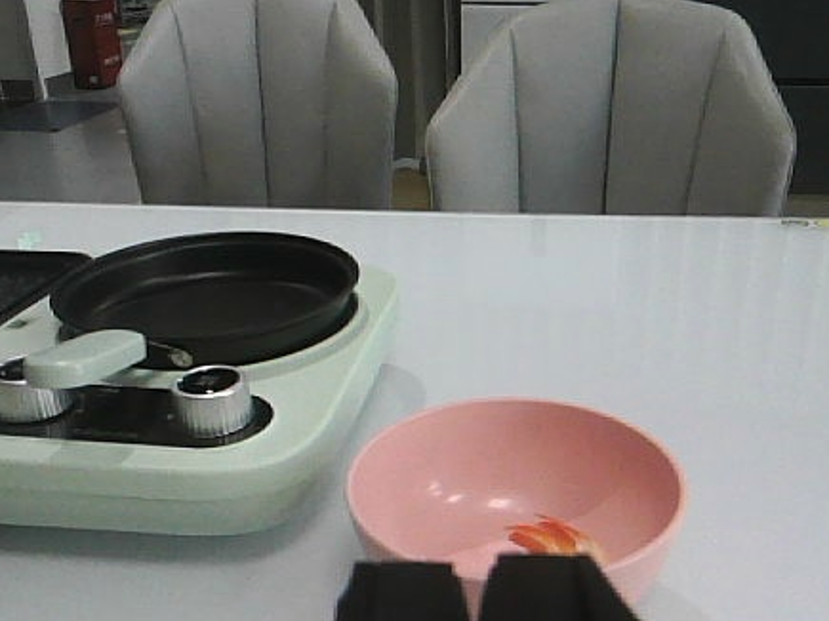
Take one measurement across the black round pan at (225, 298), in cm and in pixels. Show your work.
True size ≈ 15.8 cm
Opposite edges: (52, 305), (353, 294)
Apparent size = sqrt((353 - 52)^2 + (305 - 294)^2) = 301 px
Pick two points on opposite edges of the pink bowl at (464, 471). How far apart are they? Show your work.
True size ≈ 12.7 cm
Opposite edges: (352, 512), (683, 492)
Apparent size = sqrt((683 - 352)^2 + (512 - 492)^2) = 332 px
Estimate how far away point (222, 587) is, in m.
0.40
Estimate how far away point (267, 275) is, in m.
0.58
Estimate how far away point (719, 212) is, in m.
1.22
